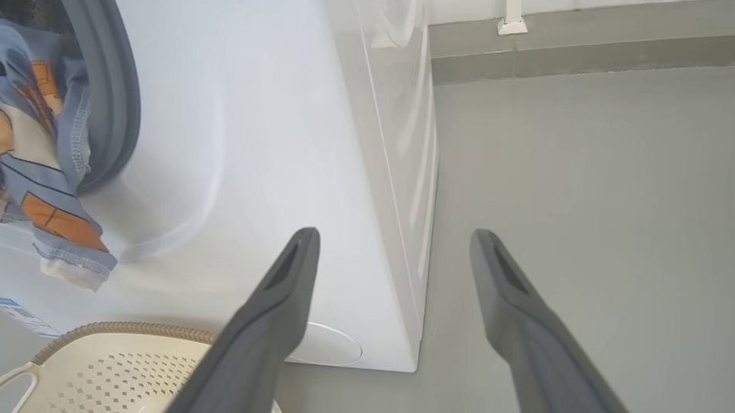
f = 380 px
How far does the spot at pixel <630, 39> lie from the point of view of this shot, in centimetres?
84.4 cm
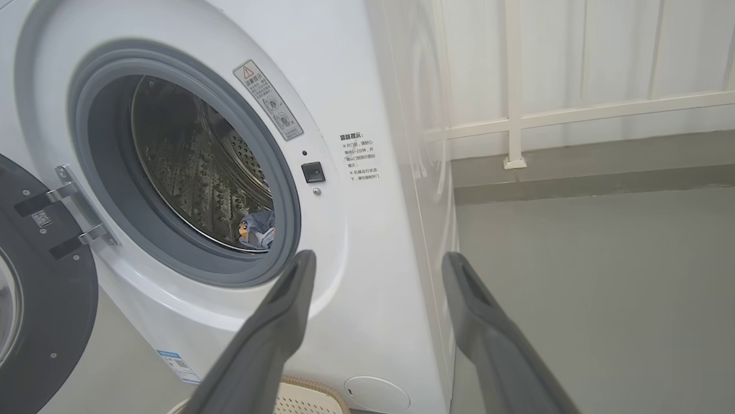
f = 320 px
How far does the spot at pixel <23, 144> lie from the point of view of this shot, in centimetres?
43.6 cm
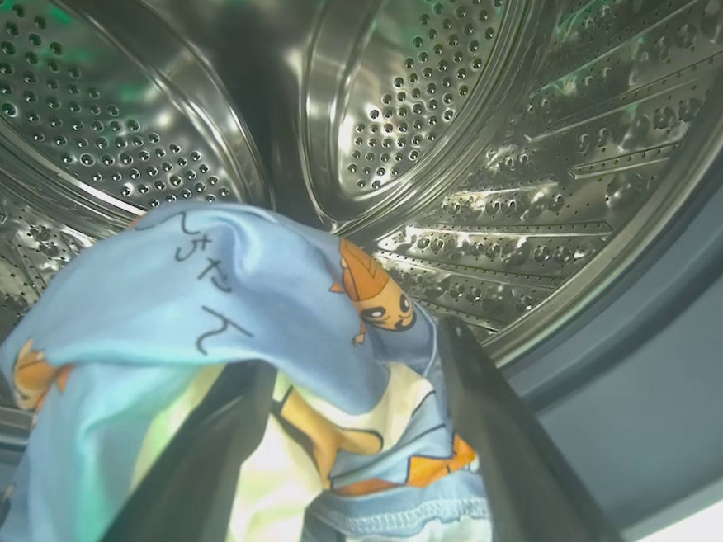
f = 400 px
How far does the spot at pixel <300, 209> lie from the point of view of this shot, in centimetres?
45.3 cm
